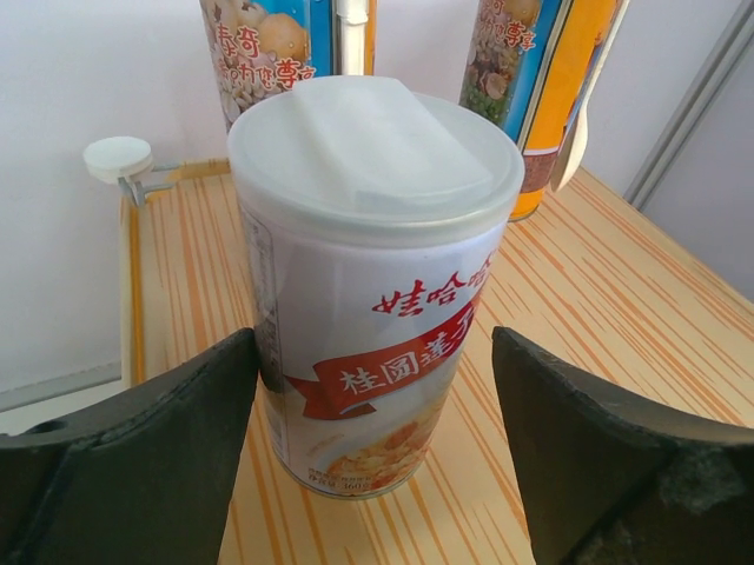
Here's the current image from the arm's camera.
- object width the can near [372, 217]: 55 mm.
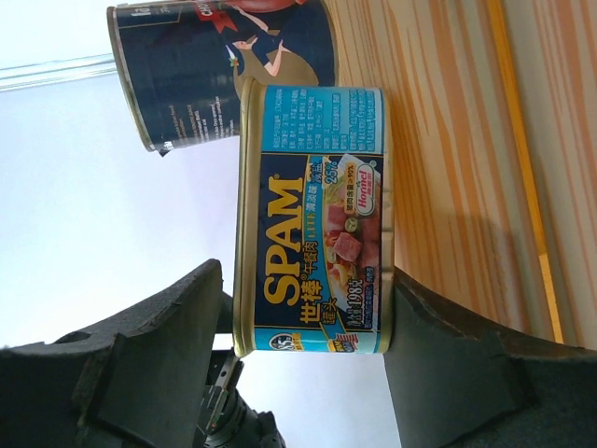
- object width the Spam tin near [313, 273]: 50 mm.
